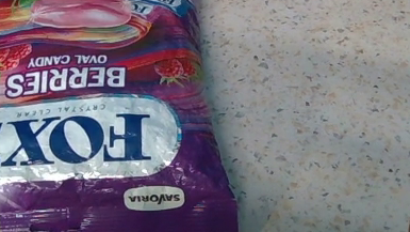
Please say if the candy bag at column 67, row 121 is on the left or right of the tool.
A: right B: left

B

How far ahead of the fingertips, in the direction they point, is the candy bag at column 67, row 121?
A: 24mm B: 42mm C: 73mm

C

